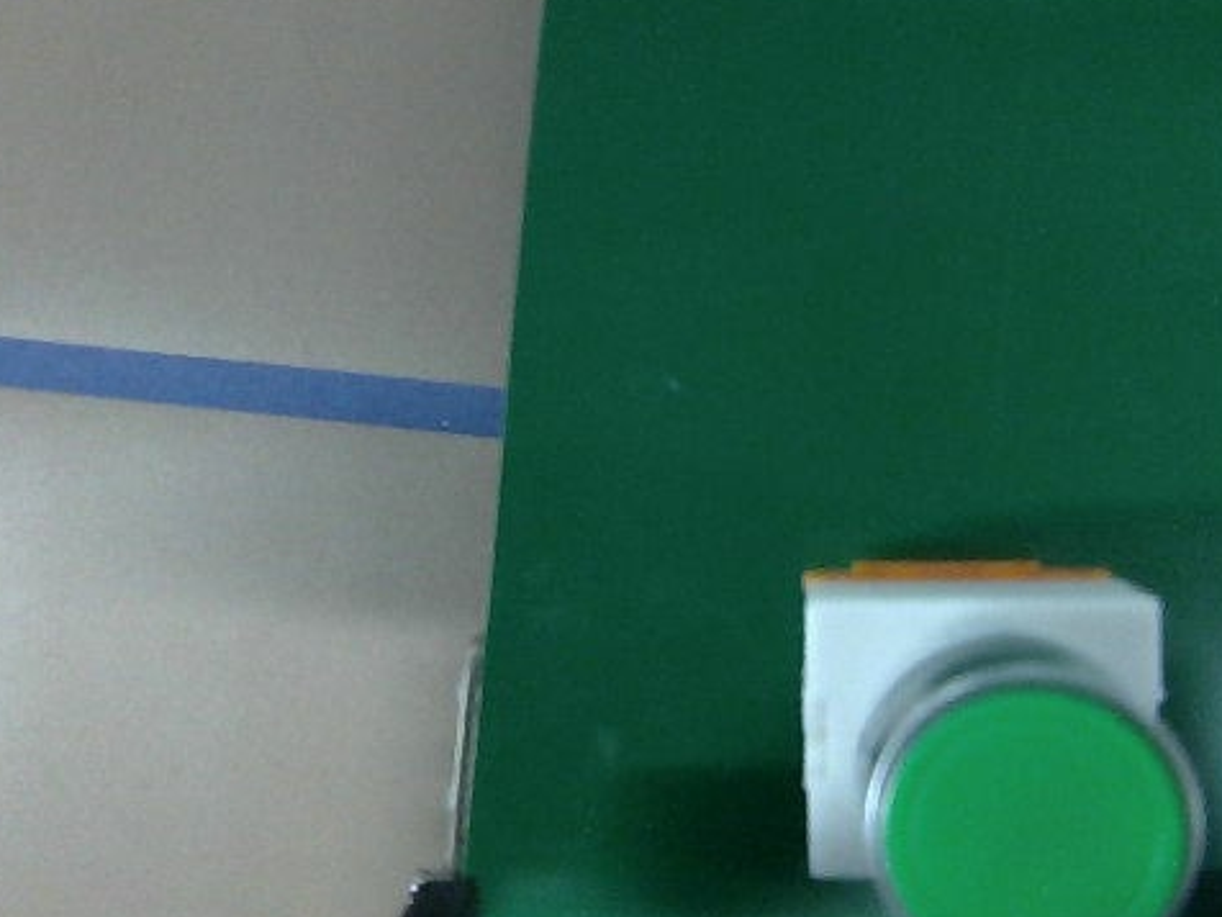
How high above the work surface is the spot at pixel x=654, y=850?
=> about 0.0 inches
